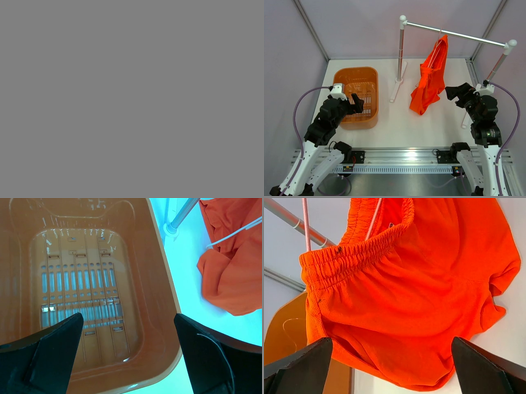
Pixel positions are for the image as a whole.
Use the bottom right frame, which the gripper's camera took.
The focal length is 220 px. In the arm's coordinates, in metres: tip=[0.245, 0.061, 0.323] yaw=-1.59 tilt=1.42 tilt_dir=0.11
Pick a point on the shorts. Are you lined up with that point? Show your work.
Shorts: pixel (418, 289)
Going straight down, the gripper lands at: (507, 393)
Gap right in the image ~ -0.061 m
Gap up in the image ~ 0.151 m
Image right, in the arm's axes = (cos(yaw), sin(yaw)) = (cos(-1.59), sin(-1.59)) = (-0.019, -1.000)
Image up, in the arm's axes = (-sin(yaw), cos(yaw)) = (1.000, -0.019)
Move = gap right * image right + gap up * image up = -0.061 * (-0.019, -1.000) + 0.151 * (1.000, -0.019) = (0.152, 0.058) m
Goal = tip + move = (0.245, 0.061) + (0.152, 0.058) = (0.397, 0.119) m
Length of the move = sqrt(0.152**2 + 0.058**2) = 0.163 m
Lined up (within 0.02 m)? 0.163 >= 0.02, so no
